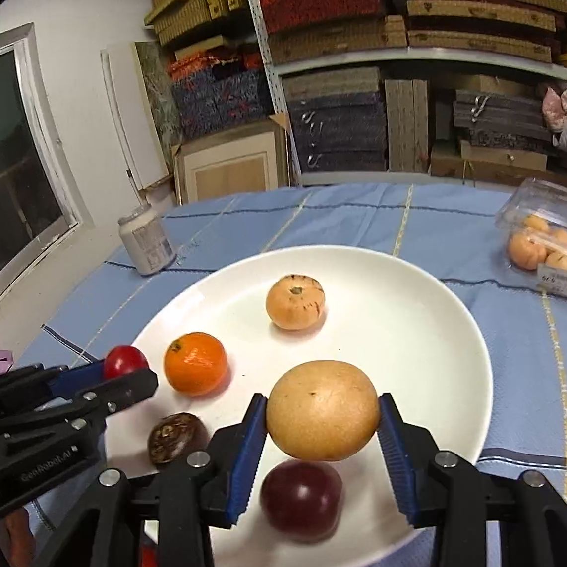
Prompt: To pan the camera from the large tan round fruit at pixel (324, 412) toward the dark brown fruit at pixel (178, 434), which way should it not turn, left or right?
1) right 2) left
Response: 1

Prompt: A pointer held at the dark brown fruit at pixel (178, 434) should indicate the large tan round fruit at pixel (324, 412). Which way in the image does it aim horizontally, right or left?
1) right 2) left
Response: 1

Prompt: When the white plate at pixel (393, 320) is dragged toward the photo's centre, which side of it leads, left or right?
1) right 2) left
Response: 2

